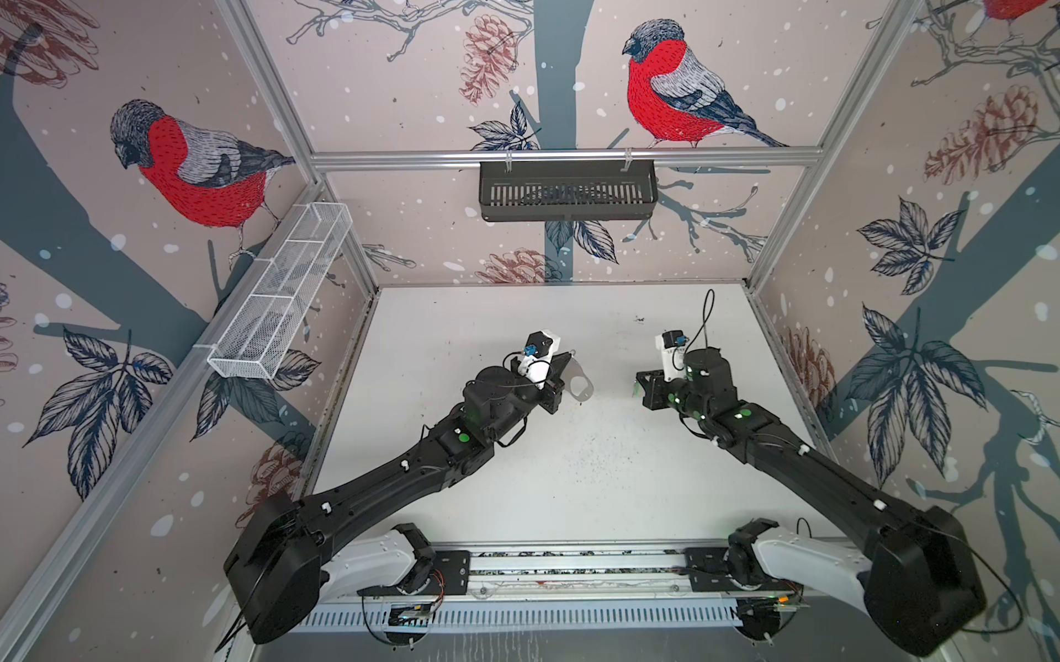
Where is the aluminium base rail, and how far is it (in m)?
(523, 588), 0.736 m
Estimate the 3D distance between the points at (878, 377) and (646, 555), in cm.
58.0
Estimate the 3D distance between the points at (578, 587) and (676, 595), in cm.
17.6
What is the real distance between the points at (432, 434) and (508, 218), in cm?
55.8
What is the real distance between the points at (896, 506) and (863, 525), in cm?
4.4
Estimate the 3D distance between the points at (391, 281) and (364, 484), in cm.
90.8
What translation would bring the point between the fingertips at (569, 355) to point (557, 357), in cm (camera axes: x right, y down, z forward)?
-2.3, 0.0, -2.8
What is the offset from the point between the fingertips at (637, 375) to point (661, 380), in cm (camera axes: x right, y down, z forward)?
1.9, -0.5, -10.4
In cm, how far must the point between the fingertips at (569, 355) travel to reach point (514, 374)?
10.7
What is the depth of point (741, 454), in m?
0.587
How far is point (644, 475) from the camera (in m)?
0.868
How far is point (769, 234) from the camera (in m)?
1.145
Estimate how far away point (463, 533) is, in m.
0.808
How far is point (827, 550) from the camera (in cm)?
54.7
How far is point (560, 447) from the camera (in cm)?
91.2
